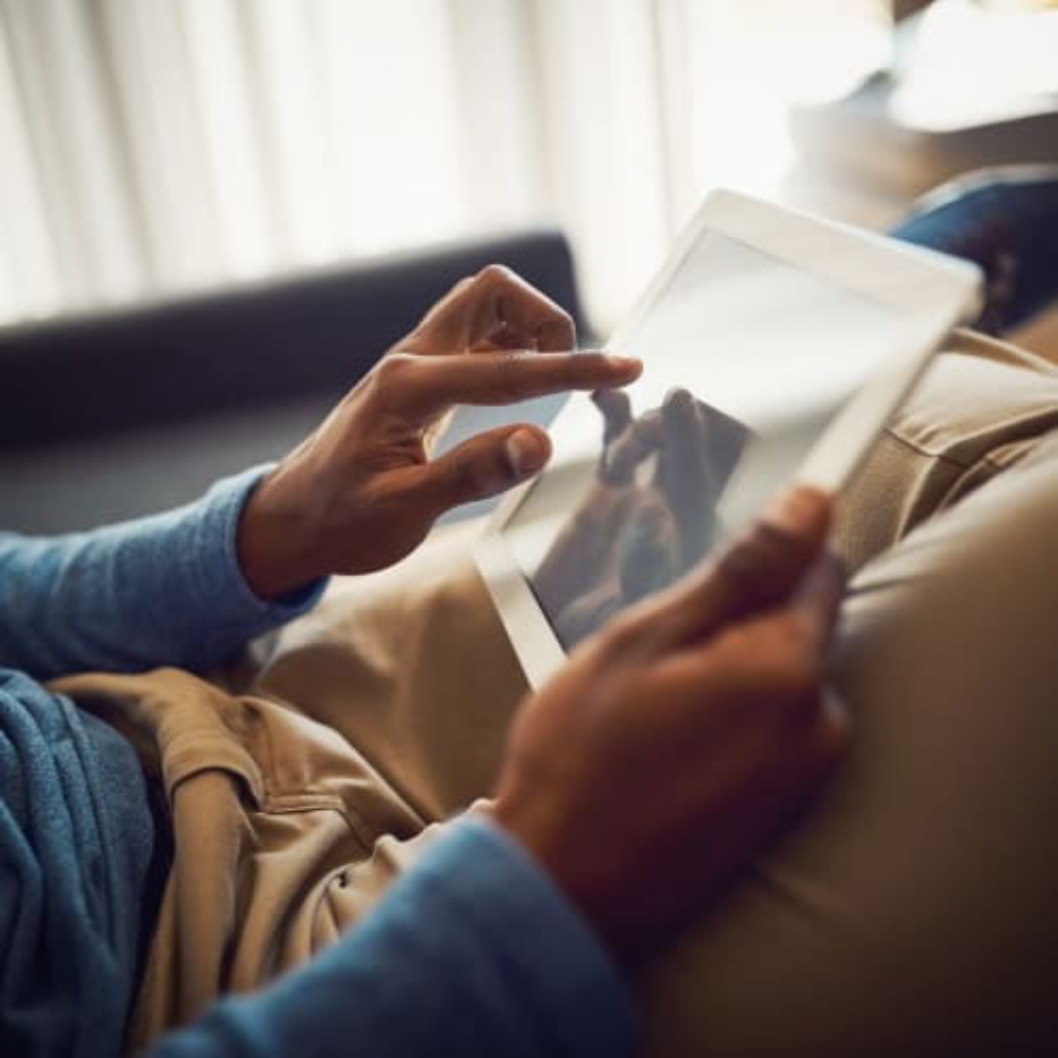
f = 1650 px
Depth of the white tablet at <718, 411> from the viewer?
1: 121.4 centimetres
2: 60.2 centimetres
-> 2
